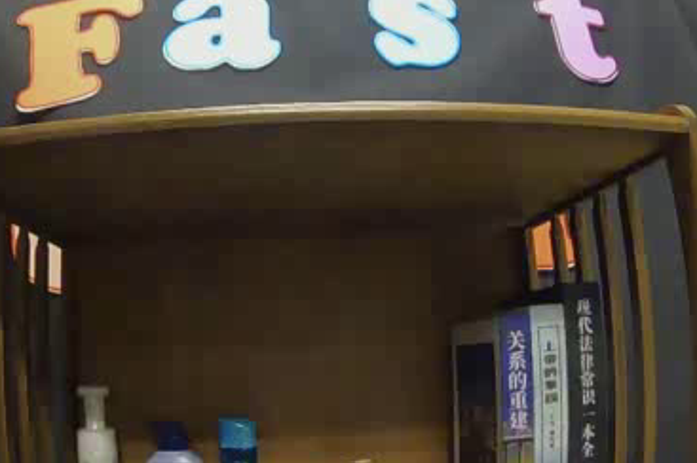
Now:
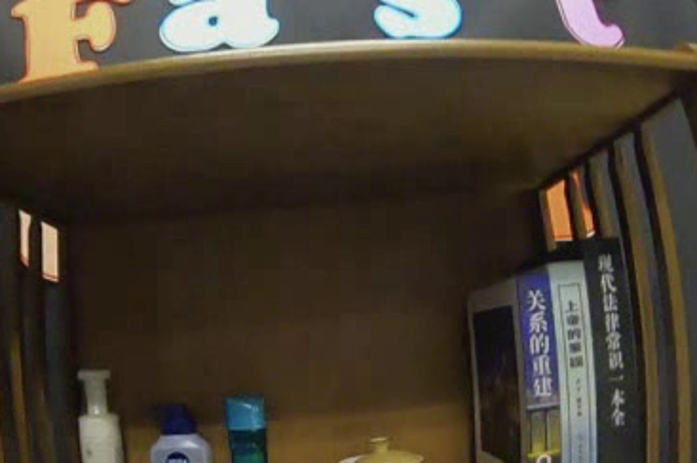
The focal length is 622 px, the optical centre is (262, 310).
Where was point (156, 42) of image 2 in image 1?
[159, 59]
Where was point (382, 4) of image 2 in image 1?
[383, 30]
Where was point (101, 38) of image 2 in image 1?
[105, 52]
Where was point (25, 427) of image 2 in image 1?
[29, 441]
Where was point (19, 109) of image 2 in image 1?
[37, 144]
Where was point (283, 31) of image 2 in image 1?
[284, 53]
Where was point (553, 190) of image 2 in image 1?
[539, 229]
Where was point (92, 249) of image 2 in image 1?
[93, 268]
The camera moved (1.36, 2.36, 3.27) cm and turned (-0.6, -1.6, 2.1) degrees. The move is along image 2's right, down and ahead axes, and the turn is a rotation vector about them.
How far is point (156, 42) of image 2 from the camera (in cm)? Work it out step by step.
In image 1: (159, 59)
Lens distortion: too large to triangulate
Depth by eye ≈ 115.6 cm
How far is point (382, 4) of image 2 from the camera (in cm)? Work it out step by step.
In image 1: (383, 30)
Lens distortion: too large to triangulate
Depth by eye ≈ 114.0 cm
